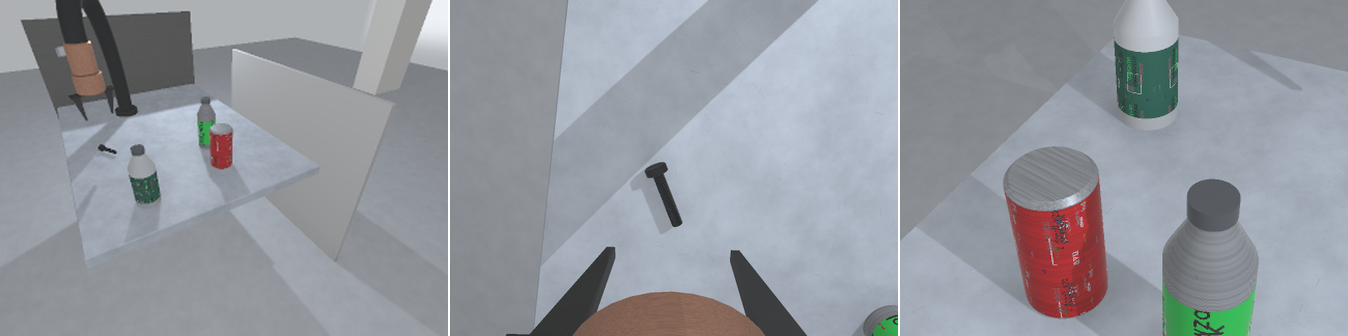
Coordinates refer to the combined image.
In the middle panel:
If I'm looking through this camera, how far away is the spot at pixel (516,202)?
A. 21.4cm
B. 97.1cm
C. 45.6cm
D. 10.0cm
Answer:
B.
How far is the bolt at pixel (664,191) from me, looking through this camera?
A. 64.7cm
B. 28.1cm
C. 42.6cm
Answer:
B.
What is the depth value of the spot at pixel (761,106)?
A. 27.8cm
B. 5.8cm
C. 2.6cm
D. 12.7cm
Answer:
A.
